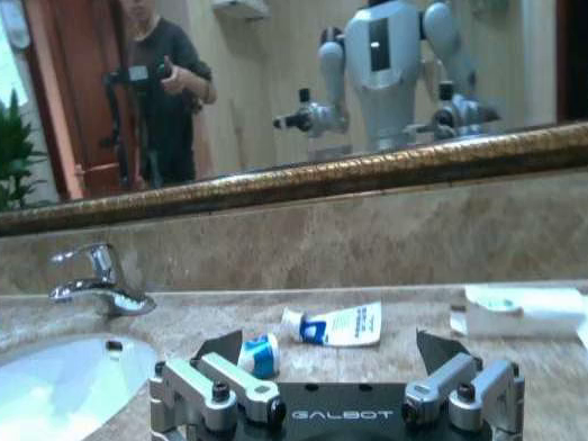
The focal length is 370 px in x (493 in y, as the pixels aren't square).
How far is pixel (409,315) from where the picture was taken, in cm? About 54.6 centimetres
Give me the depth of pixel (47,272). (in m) About 0.965 metres
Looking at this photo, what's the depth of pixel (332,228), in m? About 0.654 metres
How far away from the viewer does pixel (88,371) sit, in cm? About 72.4 centimetres
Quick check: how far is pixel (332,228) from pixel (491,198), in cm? About 26.2 centimetres
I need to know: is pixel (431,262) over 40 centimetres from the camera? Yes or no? Yes
